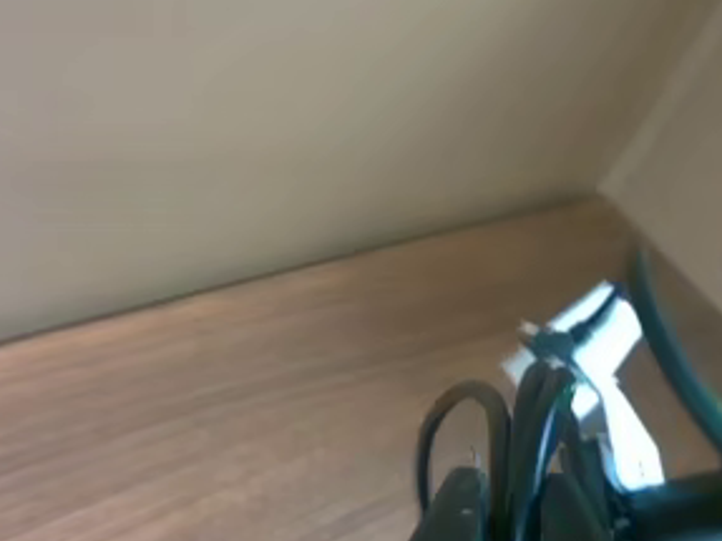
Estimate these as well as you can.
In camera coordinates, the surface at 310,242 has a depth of 76.8 cm.
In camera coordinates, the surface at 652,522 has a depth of 23.3 cm.
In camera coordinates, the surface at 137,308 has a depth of 68.7 cm.
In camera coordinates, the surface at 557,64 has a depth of 77.2 cm.
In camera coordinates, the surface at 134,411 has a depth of 62.3 cm.
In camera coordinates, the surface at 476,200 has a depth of 88.2 cm.
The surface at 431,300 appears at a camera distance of 79.3 cm.
